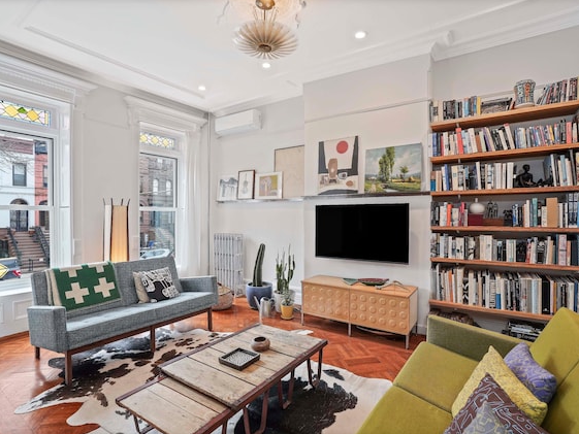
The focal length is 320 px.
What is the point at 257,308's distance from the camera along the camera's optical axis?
177 inches

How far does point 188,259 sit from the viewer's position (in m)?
5.19

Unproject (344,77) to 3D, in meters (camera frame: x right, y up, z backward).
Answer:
(0.65, 1.66, -3.89)

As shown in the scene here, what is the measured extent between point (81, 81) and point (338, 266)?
383 cm

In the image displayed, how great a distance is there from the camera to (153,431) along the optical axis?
192 cm

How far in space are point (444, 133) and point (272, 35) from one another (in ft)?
6.56

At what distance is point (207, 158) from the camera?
5.52 m

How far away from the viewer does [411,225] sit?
11.6 ft

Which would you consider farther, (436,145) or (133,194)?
(133,194)

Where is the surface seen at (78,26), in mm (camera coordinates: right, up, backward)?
(-1952, 1767, -2946)

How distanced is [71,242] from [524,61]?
5220 millimetres

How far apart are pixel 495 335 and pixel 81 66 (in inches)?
190

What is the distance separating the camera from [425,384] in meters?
1.74

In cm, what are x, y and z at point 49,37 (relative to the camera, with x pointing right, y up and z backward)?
(-236, 176, -311)

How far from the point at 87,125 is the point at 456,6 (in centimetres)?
416

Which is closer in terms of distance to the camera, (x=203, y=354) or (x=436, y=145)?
(x=203, y=354)

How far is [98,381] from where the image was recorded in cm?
245

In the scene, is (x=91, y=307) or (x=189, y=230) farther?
(x=189, y=230)

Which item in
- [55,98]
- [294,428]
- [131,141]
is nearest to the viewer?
[294,428]

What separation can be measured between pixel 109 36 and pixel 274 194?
269 cm

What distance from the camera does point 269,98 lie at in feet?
15.8

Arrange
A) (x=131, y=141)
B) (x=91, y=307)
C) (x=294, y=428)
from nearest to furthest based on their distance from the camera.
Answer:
(x=294, y=428) → (x=91, y=307) → (x=131, y=141)

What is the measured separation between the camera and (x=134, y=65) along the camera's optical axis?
3.79 meters
